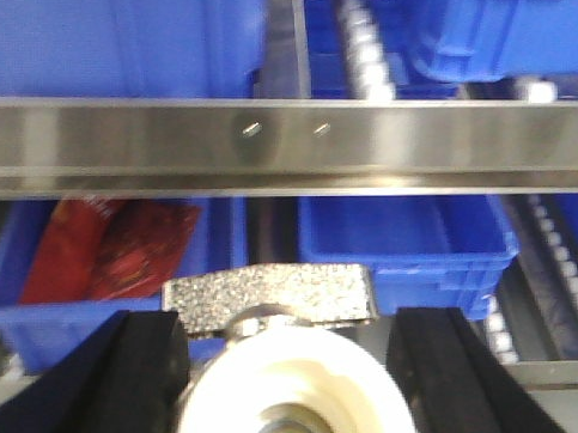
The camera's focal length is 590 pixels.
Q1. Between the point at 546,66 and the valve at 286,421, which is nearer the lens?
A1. valve at 286,421

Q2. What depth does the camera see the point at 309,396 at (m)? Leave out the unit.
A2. 0.109

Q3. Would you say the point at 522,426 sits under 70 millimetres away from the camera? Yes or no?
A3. No

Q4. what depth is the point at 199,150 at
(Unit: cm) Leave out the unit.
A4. 48.1

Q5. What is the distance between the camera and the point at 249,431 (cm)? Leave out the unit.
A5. 10.5

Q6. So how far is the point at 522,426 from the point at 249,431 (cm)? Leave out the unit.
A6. 4.5

